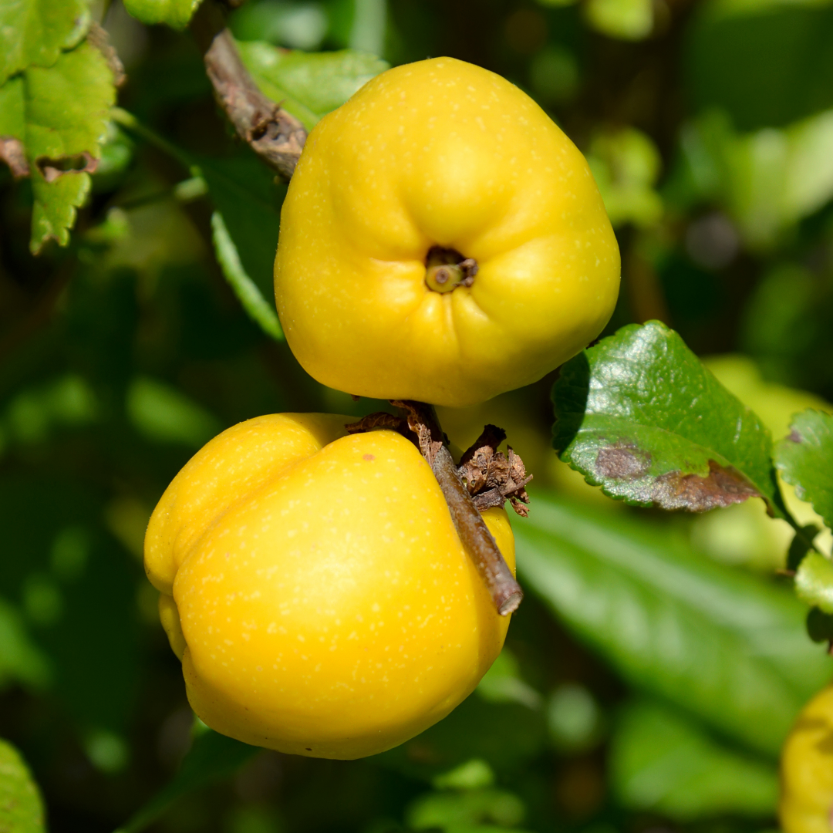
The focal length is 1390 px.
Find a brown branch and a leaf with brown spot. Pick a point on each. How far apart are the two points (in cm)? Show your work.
Brown branch: at (462, 508), depth ≈ 14.9 cm
Leaf with brown spot: at (659, 426), depth ≈ 17.5 cm
Offset in the image plane ≈ 2.7 cm
Depth offset = 17.5 - 14.9 = 2.6 cm
Total distance = √(offset in the image plane² + depth offset²) = √(2.7² + 2.6²) = 3.7 cm
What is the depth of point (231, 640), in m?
0.143
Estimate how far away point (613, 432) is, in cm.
17.1
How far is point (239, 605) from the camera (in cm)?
14.3
